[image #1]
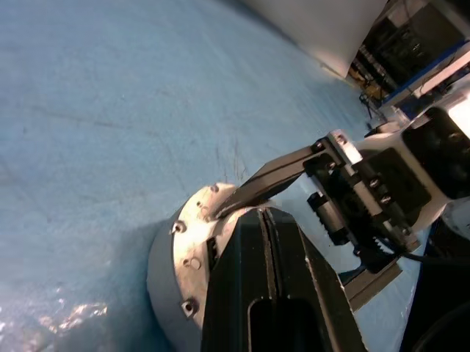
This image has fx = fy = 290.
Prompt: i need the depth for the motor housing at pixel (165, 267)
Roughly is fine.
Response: Roughly 13 centimetres

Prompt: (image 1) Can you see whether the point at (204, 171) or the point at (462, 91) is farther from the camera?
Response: The point at (204, 171)

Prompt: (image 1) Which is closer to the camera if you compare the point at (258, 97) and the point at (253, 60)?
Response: The point at (258, 97)

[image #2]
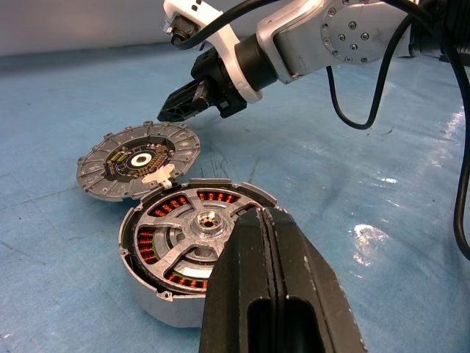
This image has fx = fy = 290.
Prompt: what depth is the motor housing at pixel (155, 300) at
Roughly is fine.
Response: Roughly 13 centimetres

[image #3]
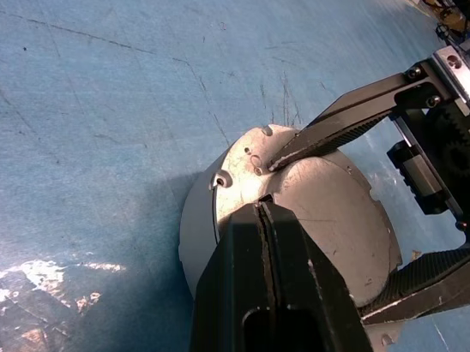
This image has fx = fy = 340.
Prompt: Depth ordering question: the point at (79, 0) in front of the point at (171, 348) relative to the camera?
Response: No

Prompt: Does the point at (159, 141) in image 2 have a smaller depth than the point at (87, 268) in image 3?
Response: No

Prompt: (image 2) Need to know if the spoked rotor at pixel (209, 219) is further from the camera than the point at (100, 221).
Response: No

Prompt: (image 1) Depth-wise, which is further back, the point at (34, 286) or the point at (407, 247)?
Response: The point at (407, 247)

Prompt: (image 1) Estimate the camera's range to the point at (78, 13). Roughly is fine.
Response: Roughly 23 centimetres

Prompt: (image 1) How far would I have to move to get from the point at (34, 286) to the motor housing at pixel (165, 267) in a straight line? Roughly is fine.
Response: Roughly 5 centimetres

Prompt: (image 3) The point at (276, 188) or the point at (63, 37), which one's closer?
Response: The point at (276, 188)

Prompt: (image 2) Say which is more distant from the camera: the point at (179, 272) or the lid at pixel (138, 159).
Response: The lid at pixel (138, 159)

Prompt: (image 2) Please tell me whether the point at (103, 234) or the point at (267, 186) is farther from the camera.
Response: The point at (267, 186)

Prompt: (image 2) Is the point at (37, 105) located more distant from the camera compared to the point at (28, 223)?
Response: Yes

